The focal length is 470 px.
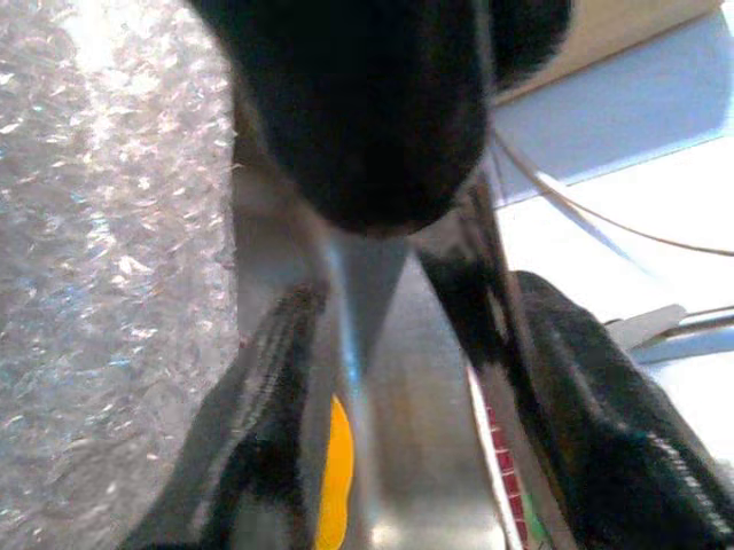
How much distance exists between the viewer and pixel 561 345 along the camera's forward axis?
6.9 cm

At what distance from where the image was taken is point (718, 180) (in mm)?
434

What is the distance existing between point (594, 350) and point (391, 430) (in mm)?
411

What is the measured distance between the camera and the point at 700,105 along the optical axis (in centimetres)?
45.3

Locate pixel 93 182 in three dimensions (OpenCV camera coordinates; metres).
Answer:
(-0.056, -0.017, 0.095)

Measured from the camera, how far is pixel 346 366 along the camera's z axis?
0.474 meters

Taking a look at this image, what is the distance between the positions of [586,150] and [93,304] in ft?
1.684

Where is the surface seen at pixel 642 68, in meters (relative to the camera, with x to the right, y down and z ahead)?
(0.289, -0.208, 0.479)

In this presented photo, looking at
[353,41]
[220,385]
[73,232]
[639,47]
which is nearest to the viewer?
[353,41]

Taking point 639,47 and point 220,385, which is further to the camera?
point 639,47

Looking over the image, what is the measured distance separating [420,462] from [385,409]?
58 millimetres

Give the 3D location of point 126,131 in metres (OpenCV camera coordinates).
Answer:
(-0.055, -0.031, 0.105)

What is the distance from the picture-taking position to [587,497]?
6.1 cm

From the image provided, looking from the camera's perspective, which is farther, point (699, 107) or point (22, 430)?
point (699, 107)

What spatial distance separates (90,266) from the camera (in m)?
0.099

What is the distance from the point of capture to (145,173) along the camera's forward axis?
0.105 meters

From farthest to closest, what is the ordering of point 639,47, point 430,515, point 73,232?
1. point 639,47
2. point 430,515
3. point 73,232

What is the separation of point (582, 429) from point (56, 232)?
0.101 meters

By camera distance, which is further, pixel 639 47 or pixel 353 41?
pixel 639 47

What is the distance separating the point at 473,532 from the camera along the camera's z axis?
1.279 ft

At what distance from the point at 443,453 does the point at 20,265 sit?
39.8 centimetres

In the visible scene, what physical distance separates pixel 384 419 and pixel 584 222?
11.45 inches

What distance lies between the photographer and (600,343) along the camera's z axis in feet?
0.223
